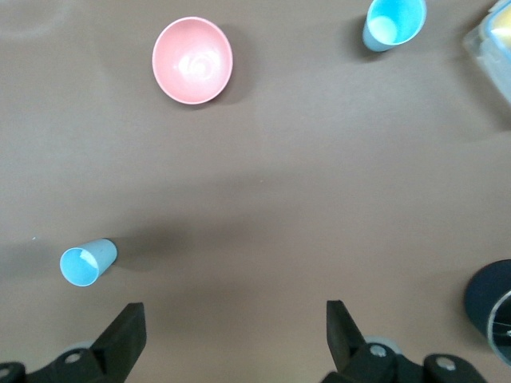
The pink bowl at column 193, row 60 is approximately 0.137 meters in width.
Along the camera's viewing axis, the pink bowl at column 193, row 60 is 0.542 meters out.
